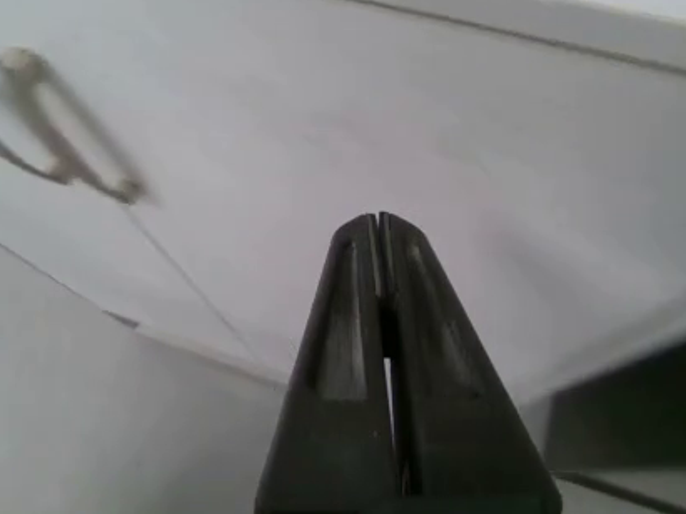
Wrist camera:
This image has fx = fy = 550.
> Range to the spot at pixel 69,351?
It's about 979 mm away.
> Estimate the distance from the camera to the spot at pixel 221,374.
Looks like 933 mm.
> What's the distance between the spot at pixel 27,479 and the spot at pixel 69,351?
About 222 mm.
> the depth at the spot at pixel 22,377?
Approximately 966 mm.
